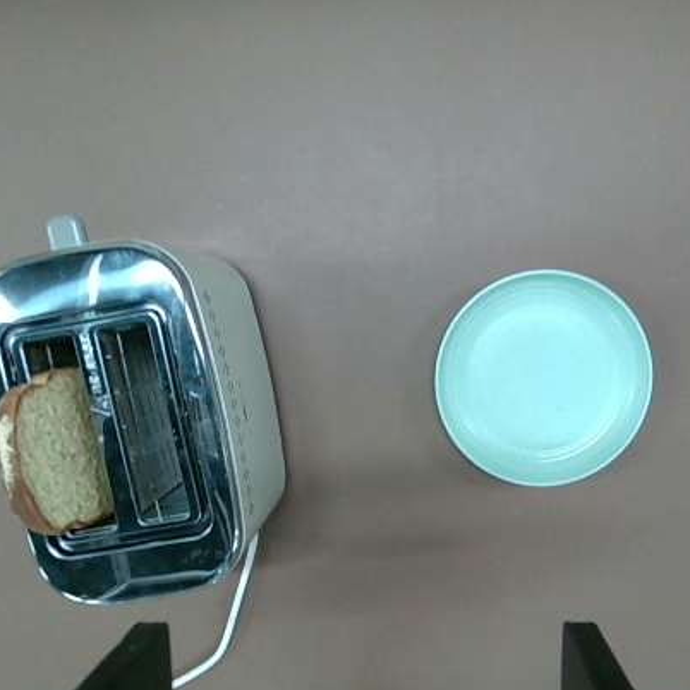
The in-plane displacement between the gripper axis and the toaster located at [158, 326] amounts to 158 mm to the left and 76 mm up.
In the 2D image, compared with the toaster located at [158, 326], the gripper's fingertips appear lower.
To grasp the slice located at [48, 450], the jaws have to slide left.
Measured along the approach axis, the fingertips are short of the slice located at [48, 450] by 266 mm.
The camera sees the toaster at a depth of 442 mm.
